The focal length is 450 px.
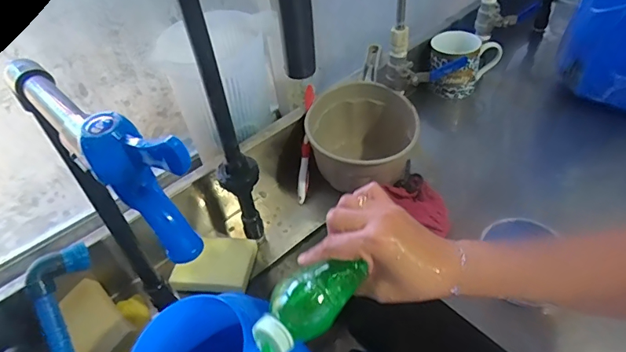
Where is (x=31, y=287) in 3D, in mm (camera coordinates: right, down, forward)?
(-308, 123, 503)

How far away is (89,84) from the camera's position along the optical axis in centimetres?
60.6

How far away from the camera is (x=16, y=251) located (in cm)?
67.1

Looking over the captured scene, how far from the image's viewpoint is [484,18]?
0.791m

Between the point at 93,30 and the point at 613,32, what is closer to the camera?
the point at 93,30

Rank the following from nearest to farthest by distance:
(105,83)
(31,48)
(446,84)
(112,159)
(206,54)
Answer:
(112,159) → (206,54) → (31,48) → (105,83) → (446,84)

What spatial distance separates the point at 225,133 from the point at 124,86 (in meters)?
0.216

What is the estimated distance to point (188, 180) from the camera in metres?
0.632

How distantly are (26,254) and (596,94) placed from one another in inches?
38.15

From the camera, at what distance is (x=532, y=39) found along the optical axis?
1002 mm

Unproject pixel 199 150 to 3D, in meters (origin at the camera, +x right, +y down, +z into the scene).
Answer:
(-0.178, -0.040, 0.717)

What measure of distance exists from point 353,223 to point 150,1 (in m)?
0.443

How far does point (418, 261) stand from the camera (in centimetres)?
37.0

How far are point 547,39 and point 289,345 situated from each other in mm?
999

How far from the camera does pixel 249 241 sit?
2.091 ft

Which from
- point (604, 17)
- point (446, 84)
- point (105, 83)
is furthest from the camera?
point (446, 84)

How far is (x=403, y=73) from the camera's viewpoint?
2.213 feet

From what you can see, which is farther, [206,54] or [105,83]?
[105,83]

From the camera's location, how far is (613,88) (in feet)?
2.498

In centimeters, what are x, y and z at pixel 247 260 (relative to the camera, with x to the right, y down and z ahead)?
(-8.9, 11.6, 61.8)

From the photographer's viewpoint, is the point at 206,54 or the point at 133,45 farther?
the point at 133,45

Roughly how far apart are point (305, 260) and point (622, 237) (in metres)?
0.264

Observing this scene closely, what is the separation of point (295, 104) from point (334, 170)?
194 millimetres
